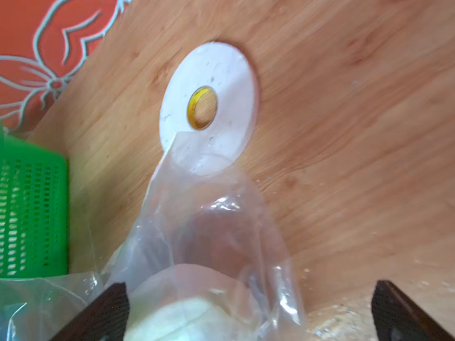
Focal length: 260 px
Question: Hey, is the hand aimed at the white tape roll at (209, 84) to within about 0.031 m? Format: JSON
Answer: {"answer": false}

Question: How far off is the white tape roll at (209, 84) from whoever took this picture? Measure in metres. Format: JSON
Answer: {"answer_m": 0.251}

